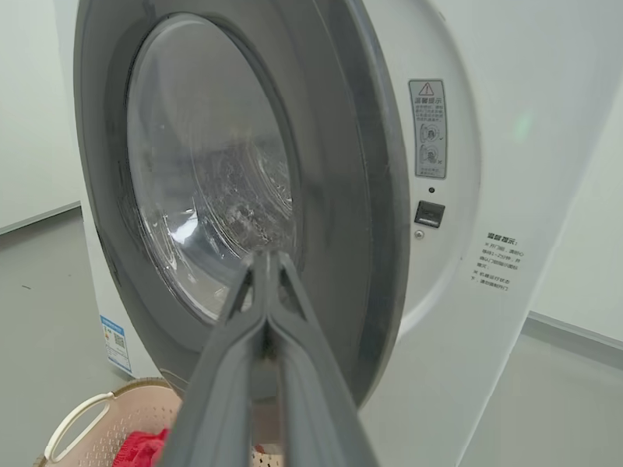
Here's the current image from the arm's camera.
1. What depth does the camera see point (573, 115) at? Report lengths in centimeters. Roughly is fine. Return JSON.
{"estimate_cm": 27}
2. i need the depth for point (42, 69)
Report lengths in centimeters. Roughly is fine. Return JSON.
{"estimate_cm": 91}
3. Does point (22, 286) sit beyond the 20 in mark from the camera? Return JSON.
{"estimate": true}
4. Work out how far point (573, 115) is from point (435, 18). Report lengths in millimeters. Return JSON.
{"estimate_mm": 114}
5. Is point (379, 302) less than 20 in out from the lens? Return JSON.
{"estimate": true}
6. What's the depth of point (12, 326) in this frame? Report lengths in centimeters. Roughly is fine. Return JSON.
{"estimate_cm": 75}
